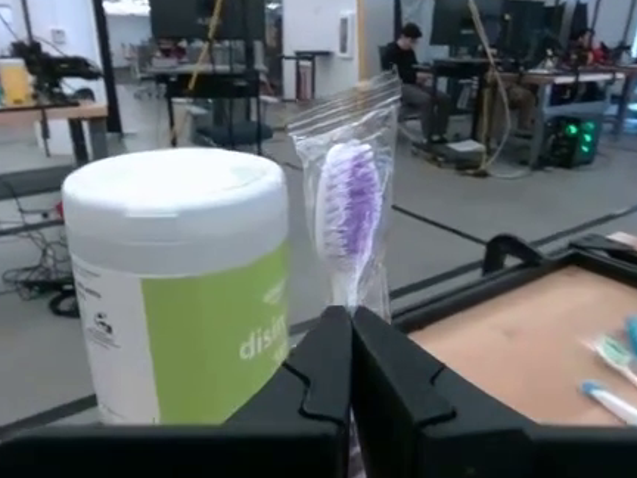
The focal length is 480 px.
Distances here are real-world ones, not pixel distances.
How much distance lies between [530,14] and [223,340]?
4926mm

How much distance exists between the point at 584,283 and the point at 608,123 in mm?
5585

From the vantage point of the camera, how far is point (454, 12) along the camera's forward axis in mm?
4294

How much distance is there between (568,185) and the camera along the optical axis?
3.95m

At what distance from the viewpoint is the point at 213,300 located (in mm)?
204

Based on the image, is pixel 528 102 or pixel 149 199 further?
pixel 528 102

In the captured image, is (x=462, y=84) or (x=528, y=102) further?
(x=462, y=84)

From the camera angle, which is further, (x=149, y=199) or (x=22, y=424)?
(x=22, y=424)

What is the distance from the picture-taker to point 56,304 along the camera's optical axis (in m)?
2.16

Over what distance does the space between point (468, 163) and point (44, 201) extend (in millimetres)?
3419

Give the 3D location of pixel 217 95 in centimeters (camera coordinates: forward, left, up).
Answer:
(275.3, 59.0, 83.6)

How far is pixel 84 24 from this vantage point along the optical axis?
13.093 feet

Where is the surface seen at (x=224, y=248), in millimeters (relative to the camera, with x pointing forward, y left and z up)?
(199, 39, -4)

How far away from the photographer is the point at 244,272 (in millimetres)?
209

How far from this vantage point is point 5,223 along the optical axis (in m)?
2.41

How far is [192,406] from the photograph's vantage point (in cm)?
22.1

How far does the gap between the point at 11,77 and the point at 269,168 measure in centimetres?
242.5

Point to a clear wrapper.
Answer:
[350, 204]
